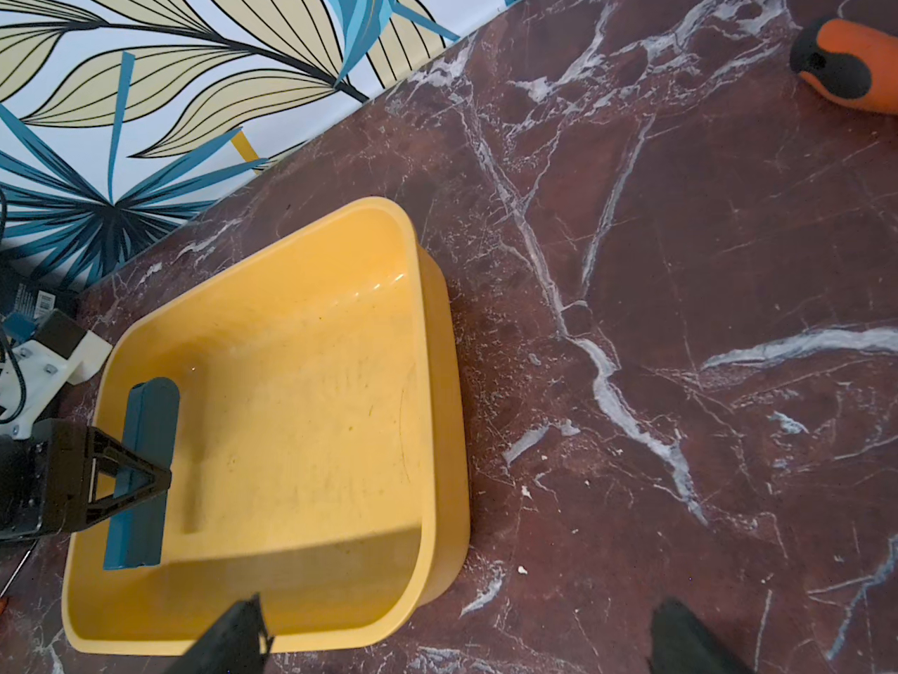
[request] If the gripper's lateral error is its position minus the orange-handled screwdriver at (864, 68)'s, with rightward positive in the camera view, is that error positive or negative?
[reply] Negative
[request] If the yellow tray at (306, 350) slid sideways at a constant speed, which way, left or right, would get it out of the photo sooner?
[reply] Left
